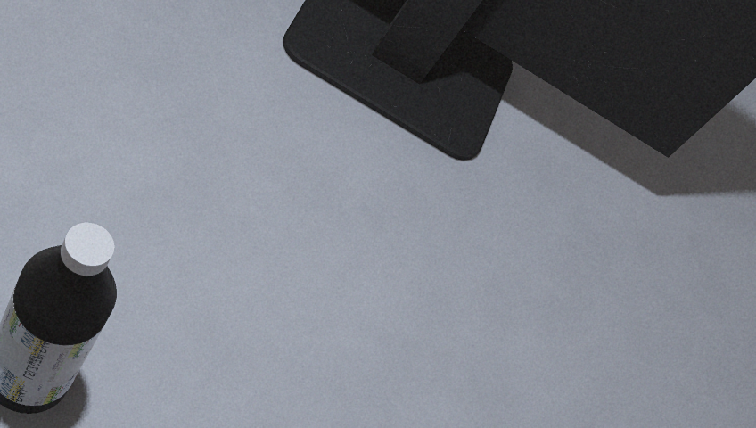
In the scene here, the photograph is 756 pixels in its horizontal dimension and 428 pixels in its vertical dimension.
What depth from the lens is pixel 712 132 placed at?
1370mm

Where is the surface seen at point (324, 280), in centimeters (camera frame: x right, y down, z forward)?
(-4.6, 5.7, 104.2)

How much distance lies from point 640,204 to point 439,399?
0.36m

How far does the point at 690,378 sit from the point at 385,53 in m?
0.43

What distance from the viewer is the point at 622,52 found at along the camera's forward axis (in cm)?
112.4

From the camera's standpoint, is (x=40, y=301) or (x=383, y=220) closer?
(x=40, y=301)

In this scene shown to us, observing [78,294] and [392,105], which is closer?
[78,294]

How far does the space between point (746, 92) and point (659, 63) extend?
1.184ft

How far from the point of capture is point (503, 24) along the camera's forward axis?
1.15 metres

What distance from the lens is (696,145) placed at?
4.414 feet

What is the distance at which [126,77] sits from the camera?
1.06 metres

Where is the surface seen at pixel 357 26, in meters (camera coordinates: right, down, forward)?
(-0.021, -0.185, 1.204)

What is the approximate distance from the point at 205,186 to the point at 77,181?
0.11 meters

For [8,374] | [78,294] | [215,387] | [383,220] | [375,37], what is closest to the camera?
[78,294]

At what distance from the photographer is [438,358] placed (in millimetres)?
1051

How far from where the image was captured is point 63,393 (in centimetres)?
87.4

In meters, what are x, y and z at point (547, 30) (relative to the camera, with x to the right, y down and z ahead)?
(0.158, -0.170, 1.134)

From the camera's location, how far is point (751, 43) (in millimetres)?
1072

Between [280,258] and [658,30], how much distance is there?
394mm

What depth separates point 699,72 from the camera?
1112mm

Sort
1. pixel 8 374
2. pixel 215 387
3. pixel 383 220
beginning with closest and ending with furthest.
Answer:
pixel 8 374 → pixel 215 387 → pixel 383 220

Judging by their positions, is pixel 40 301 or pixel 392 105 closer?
pixel 40 301

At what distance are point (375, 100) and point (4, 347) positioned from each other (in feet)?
1.54
